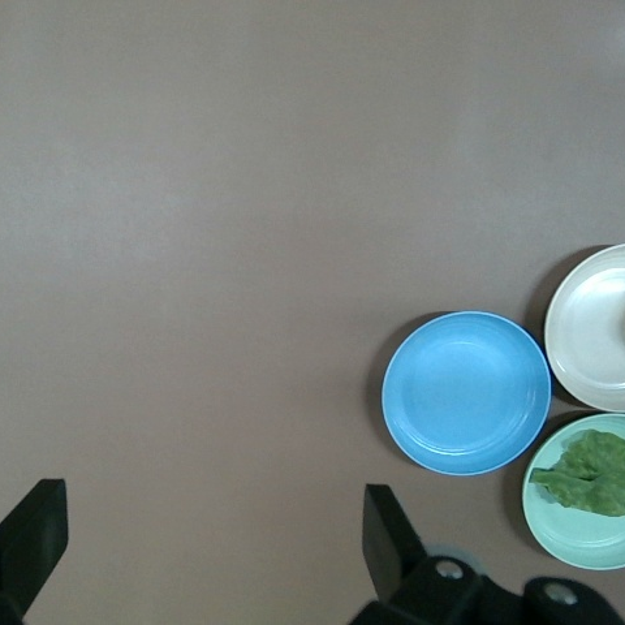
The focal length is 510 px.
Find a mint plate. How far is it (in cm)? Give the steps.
Pixel: (582, 547)
Endpoints: (591, 417), (591, 569)
Apparent size = 569 - 417 = 152 px
Actual size ~ 18.9 cm
Distance from the camera = focal length * actual size / apparent size = 510 * 18.9 / 152 = 63.4 cm
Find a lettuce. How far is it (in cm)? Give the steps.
Pixel: (598, 473)
Endpoints: (583, 510), (601, 433)
Apparent size = sqrt((601 - 583)**2 + (510 - 433)**2) = 79 px
Actual size ~ 9.7 cm
Distance from the camera = focal length * actual size / apparent size = 510 * 9.7 / 79 = 62.6 cm
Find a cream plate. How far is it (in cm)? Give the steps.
Pixel: (595, 327)
Endpoints: (601, 251), (601, 409)
Apparent size = 409 - 251 = 158 px
Actual size ~ 18.4 cm
Distance from the camera = focal length * actual size / apparent size = 510 * 18.4 / 158 = 59.4 cm
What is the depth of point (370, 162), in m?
0.578
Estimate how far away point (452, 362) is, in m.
0.597
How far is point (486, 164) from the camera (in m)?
0.576
